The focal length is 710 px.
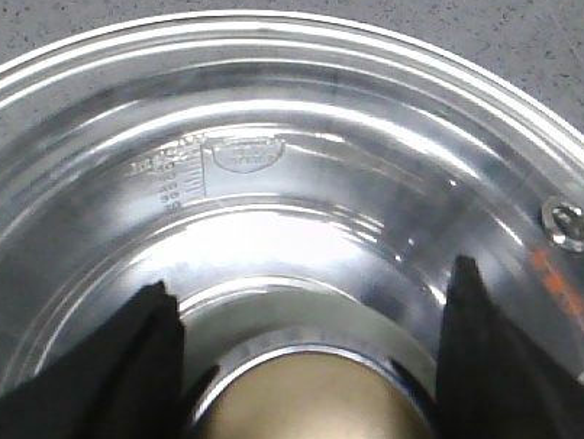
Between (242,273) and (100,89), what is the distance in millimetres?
66

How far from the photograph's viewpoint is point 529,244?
19.4 centimetres

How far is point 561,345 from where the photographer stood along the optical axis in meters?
0.191

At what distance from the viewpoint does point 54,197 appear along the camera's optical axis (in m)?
0.192

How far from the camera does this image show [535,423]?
0.282 feet

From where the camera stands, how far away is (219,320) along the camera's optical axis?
173mm

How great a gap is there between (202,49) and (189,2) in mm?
264

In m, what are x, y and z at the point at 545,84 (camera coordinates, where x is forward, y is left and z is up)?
(0.424, -0.155, 0.082)

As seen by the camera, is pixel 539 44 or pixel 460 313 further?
pixel 539 44

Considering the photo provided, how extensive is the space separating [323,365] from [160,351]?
0.024 meters

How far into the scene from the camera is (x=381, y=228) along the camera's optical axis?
212 mm

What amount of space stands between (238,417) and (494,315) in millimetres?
40

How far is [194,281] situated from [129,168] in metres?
0.038

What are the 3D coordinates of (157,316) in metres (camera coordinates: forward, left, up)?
(0.108, 0.020, -0.014)

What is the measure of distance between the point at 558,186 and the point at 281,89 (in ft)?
0.256

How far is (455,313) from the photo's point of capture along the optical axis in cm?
11.8

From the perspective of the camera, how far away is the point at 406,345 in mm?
173

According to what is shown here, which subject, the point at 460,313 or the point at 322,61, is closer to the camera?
the point at 460,313

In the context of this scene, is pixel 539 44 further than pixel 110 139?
Yes

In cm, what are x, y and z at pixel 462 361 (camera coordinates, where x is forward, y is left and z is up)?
(11.2, -2.7, -2.2)

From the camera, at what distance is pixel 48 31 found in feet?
1.341

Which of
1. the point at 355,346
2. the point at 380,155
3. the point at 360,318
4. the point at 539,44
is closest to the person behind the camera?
the point at 355,346

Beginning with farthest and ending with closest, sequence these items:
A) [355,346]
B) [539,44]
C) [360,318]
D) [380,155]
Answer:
[539,44]
[380,155]
[360,318]
[355,346]
